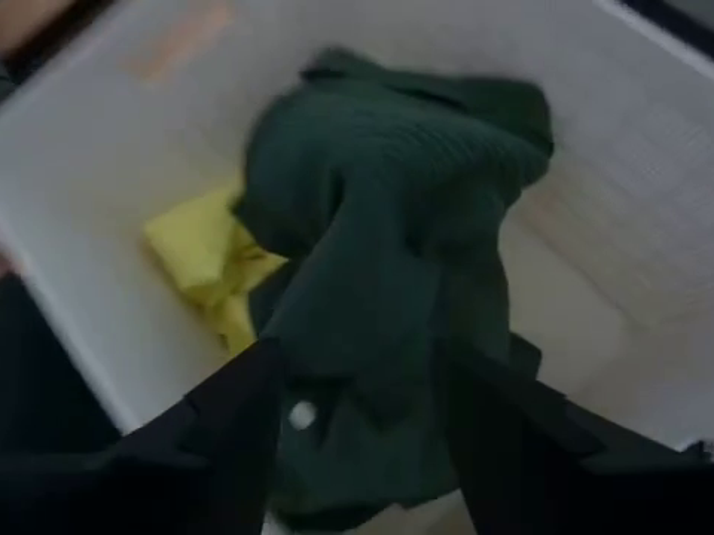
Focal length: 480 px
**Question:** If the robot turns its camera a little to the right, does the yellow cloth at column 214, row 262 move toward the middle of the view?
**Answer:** No

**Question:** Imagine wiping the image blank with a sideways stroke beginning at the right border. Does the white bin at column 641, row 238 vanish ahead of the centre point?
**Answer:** Yes

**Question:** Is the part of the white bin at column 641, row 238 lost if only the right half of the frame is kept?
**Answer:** No

